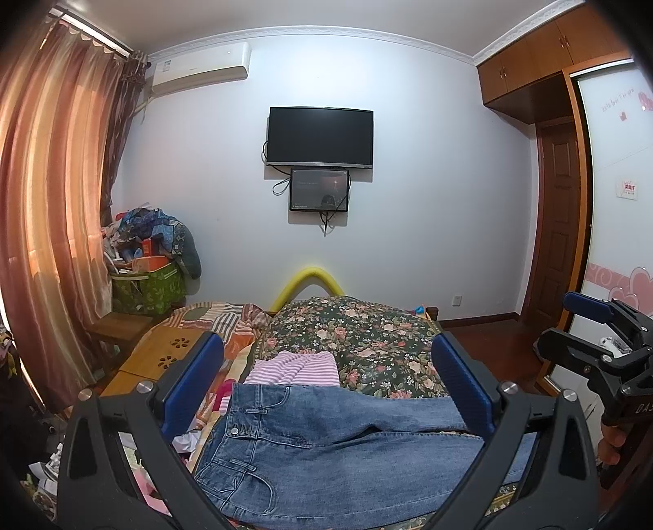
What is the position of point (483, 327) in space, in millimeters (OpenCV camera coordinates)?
(1448, 593, 1963)

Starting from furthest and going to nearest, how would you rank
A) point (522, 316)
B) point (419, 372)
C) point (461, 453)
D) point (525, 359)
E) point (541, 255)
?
point (522, 316) > point (541, 255) > point (525, 359) > point (419, 372) > point (461, 453)

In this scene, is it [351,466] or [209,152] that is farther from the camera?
[209,152]

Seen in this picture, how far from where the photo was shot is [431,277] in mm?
1903

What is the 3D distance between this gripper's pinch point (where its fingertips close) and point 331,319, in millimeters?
852

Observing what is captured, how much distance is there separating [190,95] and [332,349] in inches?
80.44

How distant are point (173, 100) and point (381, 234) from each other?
2013 millimetres

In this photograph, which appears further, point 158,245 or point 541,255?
point 541,255

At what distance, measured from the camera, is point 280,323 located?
1.019m

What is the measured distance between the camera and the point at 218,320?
1084 millimetres

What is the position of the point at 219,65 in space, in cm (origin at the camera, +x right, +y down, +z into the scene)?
(-78.5, -144.1, 127.1)

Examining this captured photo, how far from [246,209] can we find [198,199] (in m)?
0.386

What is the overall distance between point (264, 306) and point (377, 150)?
1.424 meters

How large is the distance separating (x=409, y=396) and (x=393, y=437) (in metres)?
0.195

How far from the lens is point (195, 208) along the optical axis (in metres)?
1.648

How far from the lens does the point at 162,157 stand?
1.529m

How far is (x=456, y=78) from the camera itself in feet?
4.942

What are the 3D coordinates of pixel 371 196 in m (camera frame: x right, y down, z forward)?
(0.313, -0.473, 1.719)

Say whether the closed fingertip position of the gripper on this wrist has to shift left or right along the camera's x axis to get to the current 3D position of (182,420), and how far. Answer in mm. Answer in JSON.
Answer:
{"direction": "left", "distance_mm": 52}

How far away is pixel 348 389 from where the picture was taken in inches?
23.49

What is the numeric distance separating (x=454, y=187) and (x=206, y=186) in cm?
188.9

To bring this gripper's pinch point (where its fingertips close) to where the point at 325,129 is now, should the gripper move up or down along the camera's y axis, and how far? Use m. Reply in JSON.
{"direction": "up", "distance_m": 0.934}

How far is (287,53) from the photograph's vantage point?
55.09 inches

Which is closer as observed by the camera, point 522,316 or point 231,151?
point 231,151

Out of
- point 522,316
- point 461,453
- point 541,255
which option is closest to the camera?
point 461,453

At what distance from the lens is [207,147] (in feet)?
5.085

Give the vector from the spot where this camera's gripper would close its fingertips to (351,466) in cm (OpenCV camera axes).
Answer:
(4.2, 31.9, 20.0)
